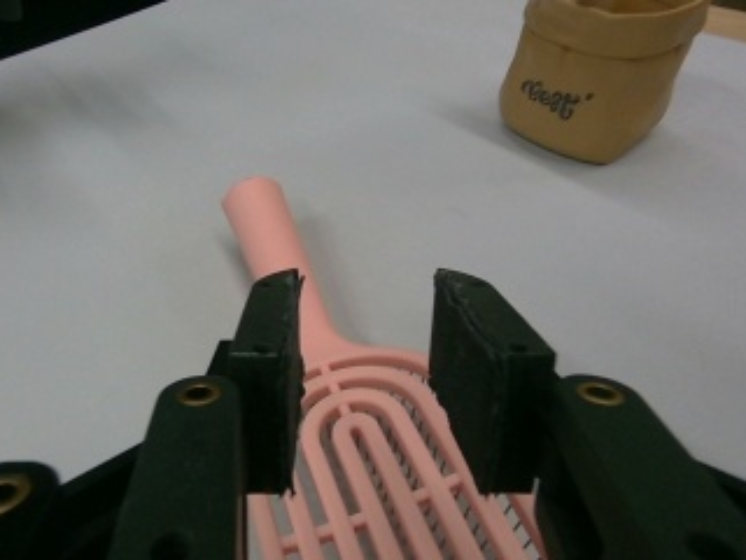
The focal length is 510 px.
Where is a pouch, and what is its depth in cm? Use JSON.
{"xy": [602, 47], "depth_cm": 22.5}
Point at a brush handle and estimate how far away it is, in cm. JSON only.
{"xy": [257, 211], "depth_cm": 22.7}
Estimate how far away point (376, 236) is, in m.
0.253
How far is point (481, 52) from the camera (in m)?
0.367
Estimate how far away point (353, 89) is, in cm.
35.5
